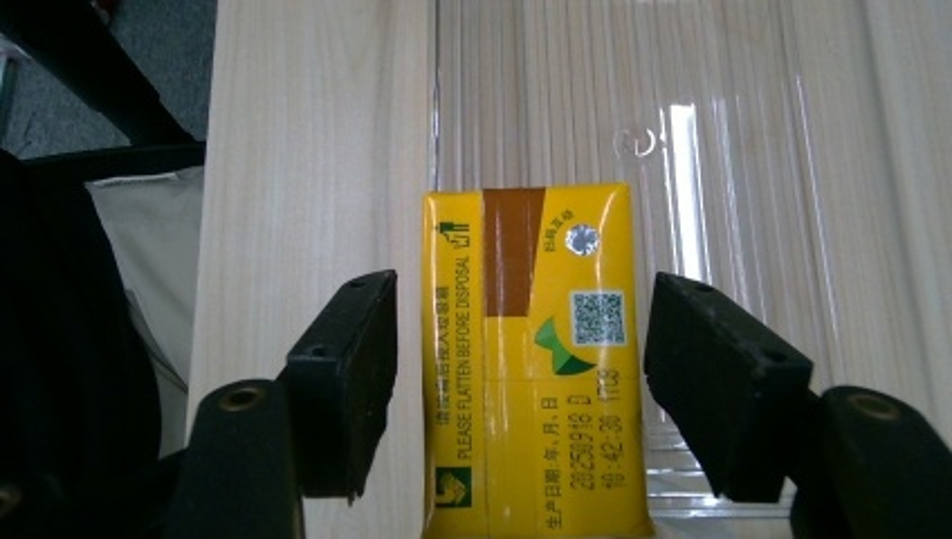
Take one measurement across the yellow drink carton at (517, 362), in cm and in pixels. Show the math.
Real size ~ 3.8 cm
Edge pixels: (423, 365), (638, 359)
Apparent size = sqrt((638 - 423)**2 + (365 - 359)**2) = 215 px
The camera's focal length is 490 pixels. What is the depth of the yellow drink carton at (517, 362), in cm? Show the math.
Depth = focal length * real size / apparent size = 490 * 3.8 / 215 = 8.7 cm
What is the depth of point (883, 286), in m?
0.199
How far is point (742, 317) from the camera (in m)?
0.078
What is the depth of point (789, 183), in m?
0.208
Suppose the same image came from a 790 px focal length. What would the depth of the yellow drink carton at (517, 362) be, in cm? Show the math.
Depth = focal length * real size / apparent size = 790 * 3.8 / 215 = 14.0 cm
